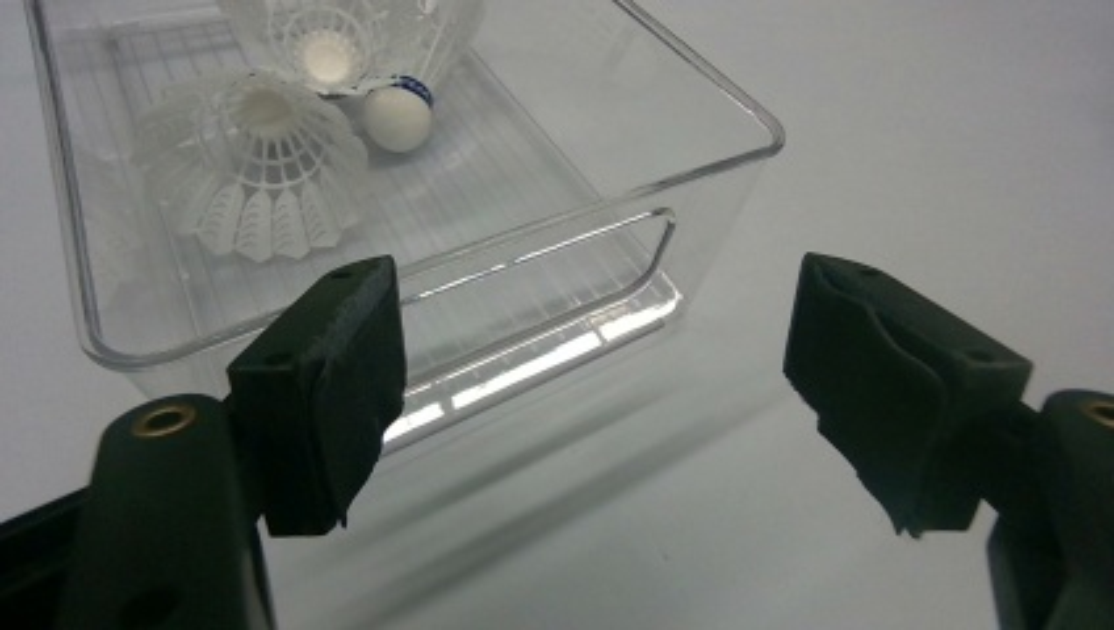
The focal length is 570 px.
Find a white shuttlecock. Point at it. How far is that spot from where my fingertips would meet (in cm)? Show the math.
Where the fingertips would meet: at (582, 290), depth ≈ 10.8 cm
White shuttlecock: at (248, 156), depth ≈ 21.0 cm
Ahead = object depth - fingertip depth = 21.0 - 10.8 = 10.2 cm
Right of the fingertips ≈ -11.9 cm
Down from the fingertips ≈ -5.4 cm
Total distance = √(ahead² + right² + down²) = √(10.2² + (-11.9)² + (-5.4)²) = 16.6 cm
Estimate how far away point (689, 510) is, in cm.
16.5
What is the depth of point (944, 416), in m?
0.073
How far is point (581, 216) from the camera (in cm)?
12.3
